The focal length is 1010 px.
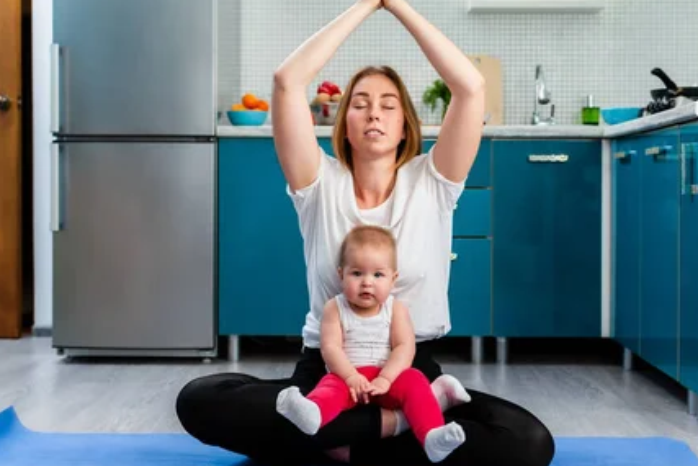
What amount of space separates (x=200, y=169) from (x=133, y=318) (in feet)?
2.03

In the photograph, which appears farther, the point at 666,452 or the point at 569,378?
the point at 569,378

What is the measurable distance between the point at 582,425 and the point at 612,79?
211 cm

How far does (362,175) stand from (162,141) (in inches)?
67.1

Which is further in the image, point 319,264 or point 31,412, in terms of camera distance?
point 31,412

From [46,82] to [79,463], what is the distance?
2677mm

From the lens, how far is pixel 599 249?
383 cm

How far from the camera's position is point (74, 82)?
3817mm

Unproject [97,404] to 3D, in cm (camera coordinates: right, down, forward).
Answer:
(-75, 51, 301)

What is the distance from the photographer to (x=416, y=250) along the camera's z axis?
2.24 m

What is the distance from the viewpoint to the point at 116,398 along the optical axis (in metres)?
3.12

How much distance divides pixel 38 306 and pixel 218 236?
1222mm

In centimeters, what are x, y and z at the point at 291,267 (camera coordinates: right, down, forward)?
(-22, 13, 385)

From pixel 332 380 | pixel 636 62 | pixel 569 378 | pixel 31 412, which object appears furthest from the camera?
pixel 636 62

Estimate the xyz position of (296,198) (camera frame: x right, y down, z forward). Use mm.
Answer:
(-117, -77, 2252)

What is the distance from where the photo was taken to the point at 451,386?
2147 millimetres

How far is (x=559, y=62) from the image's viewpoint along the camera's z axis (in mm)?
4415

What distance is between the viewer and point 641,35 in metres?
4.37

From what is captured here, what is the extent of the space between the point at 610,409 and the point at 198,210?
170 cm

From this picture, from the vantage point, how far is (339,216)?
223 centimetres

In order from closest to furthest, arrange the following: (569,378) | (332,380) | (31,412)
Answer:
(332,380) < (31,412) < (569,378)

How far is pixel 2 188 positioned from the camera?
452cm
